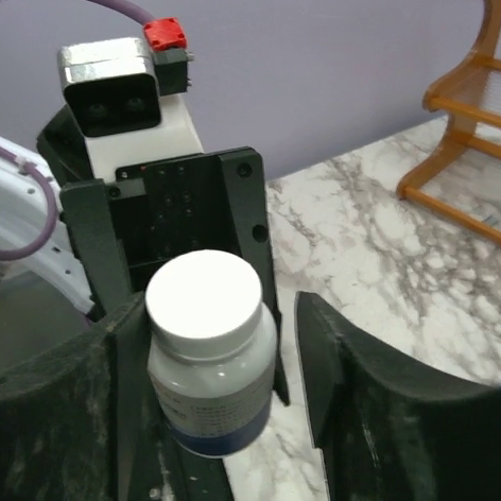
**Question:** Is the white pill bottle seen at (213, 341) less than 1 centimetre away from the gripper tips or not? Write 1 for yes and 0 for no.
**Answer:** 0

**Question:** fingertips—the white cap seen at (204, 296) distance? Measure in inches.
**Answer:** Measured at the fingertips, my distance to the white cap seen at (204, 296) is 0.5 inches.

